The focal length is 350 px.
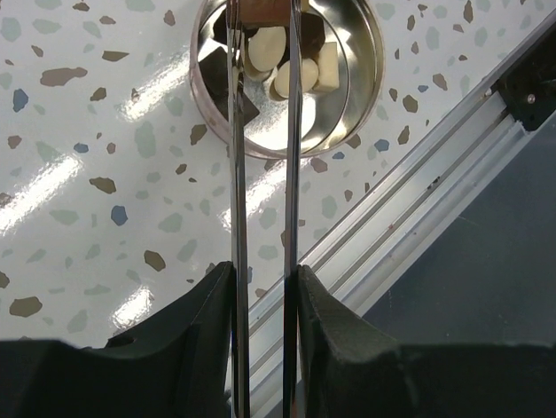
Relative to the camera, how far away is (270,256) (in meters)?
0.311

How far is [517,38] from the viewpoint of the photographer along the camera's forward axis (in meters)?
0.356

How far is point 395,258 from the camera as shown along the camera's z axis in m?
0.343

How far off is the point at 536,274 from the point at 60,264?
492 mm

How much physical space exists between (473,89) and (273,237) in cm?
25.5

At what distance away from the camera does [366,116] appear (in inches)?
10.23

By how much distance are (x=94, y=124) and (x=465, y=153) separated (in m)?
0.345

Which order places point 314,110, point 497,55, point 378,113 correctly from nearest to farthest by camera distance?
point 314,110
point 378,113
point 497,55

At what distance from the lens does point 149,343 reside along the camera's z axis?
0.221 ft

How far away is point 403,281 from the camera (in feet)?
1.144

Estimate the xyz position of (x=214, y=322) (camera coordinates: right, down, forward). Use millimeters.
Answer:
(-17, 31, 93)

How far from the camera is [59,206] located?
0.260m

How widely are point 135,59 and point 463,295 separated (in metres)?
0.391

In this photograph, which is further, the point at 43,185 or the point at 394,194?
the point at 394,194

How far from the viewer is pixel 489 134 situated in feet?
1.176

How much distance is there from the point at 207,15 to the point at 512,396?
0.258 metres

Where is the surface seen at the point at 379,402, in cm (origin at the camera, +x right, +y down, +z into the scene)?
(1.1, 2.0, 3.6)

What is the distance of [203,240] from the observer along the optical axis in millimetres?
292

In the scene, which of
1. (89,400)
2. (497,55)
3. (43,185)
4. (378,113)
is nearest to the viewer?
(89,400)

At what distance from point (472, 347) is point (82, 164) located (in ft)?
0.936

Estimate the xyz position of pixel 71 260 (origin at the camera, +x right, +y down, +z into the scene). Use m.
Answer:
(-0.159, 0.040, 0.266)

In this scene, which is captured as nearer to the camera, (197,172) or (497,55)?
(197,172)
